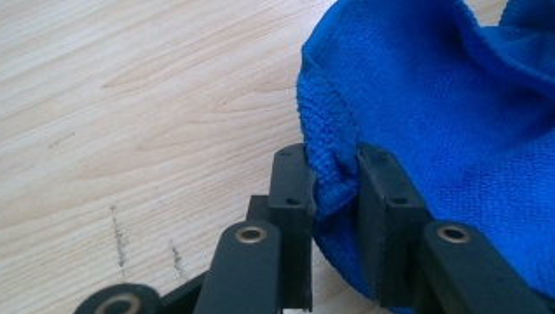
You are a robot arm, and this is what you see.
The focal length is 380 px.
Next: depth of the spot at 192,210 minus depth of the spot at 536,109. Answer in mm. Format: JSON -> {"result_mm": 28}
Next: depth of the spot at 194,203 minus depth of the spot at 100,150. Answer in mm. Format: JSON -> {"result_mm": -27}
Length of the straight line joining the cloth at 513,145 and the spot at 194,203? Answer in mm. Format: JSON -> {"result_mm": 123}
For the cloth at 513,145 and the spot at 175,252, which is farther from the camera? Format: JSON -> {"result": "spot at 175,252"}
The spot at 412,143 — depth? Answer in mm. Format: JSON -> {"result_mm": 130}
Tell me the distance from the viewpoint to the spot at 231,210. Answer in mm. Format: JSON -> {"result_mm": 156}
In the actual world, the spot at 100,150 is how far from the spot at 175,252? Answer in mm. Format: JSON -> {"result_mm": 72}
